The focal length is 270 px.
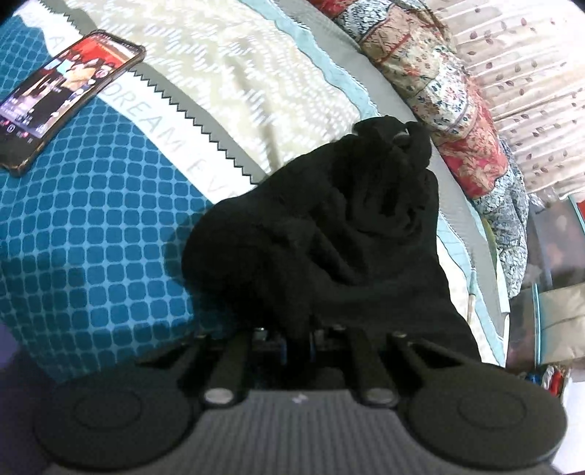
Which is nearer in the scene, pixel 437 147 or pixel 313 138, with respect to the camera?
pixel 313 138

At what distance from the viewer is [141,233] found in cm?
14.4

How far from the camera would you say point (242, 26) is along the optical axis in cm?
26.2

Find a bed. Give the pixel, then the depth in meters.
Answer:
(91, 234), 0.122 meters

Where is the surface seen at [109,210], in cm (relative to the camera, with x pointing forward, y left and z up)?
(13.2, 11.3, 2.5)

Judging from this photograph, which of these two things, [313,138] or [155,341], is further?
[313,138]

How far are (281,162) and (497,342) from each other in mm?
836

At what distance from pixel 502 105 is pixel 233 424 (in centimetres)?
154.6

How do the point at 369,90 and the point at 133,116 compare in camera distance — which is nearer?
the point at 133,116

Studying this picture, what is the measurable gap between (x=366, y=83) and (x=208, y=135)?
0.410 metres

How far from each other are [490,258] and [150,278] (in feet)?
3.093

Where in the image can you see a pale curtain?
[523, 73]

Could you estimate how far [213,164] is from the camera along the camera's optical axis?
0.194 m

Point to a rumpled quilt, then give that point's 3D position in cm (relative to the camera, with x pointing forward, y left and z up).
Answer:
(449, 109), at (54.1, -37.7, 35.7)

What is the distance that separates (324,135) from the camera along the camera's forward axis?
0.984ft

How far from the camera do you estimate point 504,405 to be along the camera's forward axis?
45 millimetres

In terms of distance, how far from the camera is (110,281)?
12.3 centimetres

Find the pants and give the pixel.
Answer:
(329, 227)

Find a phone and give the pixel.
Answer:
(61, 91)

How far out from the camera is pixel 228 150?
0.675ft

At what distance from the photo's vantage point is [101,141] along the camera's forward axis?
136 millimetres

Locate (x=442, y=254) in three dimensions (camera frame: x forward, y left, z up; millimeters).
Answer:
(478, -277, -6)
